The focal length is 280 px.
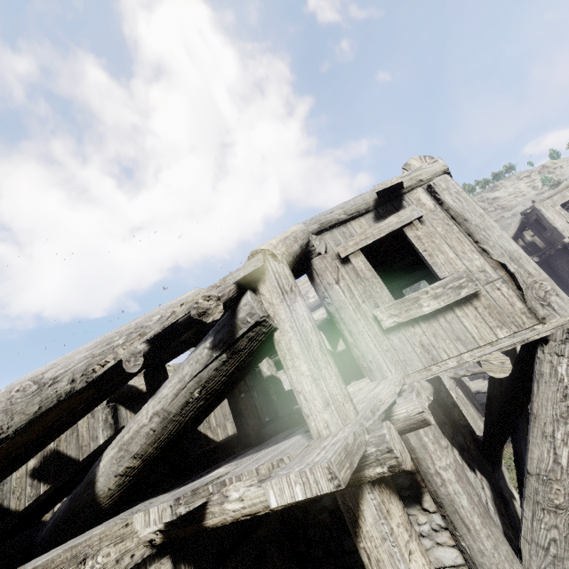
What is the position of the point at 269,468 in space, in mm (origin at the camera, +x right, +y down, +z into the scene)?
(-116, 1452, 2250)

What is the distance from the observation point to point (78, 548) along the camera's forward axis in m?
2.41

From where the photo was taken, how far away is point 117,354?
299 cm

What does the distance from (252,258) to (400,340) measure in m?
2.65

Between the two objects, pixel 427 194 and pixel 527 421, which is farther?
pixel 527 421

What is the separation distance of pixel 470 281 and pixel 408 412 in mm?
2082

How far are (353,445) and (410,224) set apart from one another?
3537 millimetres

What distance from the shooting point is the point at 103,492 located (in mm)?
3092

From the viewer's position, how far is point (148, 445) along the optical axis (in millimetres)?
2893

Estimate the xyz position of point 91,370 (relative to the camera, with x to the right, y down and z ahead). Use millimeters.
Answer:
(-2140, 949, 3148)

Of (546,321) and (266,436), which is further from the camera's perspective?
(266,436)

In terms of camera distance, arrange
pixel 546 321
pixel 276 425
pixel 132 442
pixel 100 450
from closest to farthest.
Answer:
pixel 132 442, pixel 546 321, pixel 276 425, pixel 100 450

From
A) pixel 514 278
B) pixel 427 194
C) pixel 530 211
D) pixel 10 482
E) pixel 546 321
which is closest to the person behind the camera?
pixel 546 321

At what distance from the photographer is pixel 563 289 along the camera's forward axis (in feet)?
65.0

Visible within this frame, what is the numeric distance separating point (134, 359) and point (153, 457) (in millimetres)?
1070

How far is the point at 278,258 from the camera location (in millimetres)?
2699

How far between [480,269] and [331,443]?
3265 millimetres

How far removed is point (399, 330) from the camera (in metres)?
4.17

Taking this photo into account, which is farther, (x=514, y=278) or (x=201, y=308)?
(x=514, y=278)

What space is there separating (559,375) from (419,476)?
2.04m

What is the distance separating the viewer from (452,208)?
400cm

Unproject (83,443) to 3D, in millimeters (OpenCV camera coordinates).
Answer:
(-4750, 3743, 6711)

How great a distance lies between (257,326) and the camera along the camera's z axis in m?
2.47
